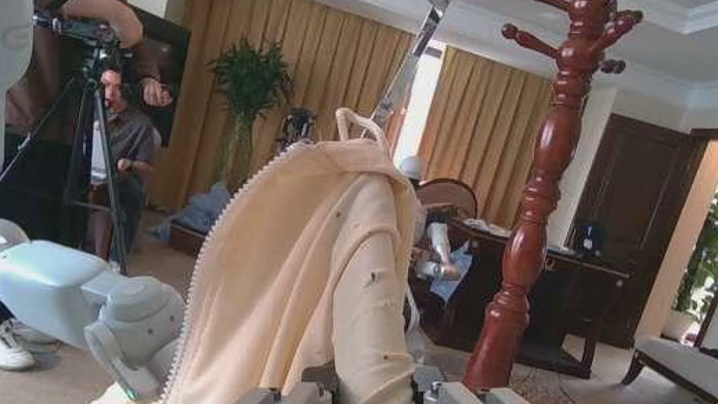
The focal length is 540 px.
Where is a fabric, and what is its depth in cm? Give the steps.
Location: (489, 104)
Opposite edges: (466, 183), (501, 63)
Apparent size = sqrt((501 - 466)**2 + (183 - 63)**2) = 125 px
Actual size ~ 117.5 cm
Distance = focal length * actual size / apparent size = 540 * 117.5 / 125 = 507.6 cm
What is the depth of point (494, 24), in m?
4.521
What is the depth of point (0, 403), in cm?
170.7
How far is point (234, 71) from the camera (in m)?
4.423
